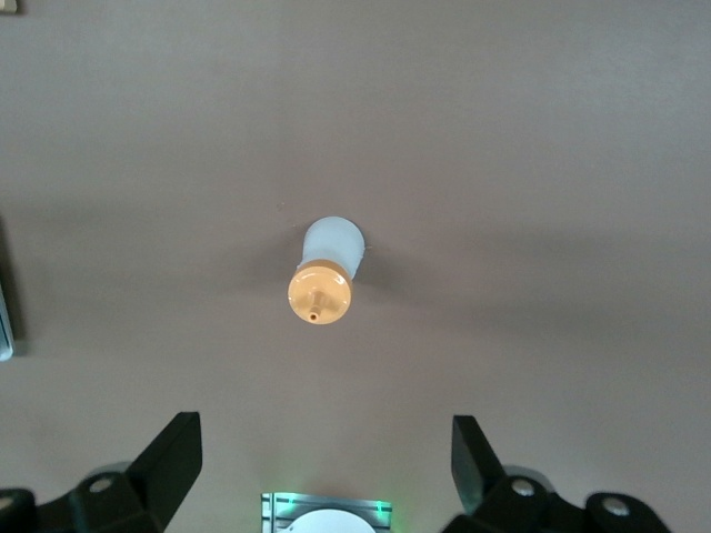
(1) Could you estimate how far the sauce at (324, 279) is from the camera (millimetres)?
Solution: 355 millimetres
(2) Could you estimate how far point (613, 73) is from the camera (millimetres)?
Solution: 437 millimetres
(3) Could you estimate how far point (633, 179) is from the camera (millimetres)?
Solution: 471 millimetres
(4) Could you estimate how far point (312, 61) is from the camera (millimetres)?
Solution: 444 millimetres
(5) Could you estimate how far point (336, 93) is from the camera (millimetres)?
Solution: 453 millimetres
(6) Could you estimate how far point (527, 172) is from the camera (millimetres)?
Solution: 473 millimetres
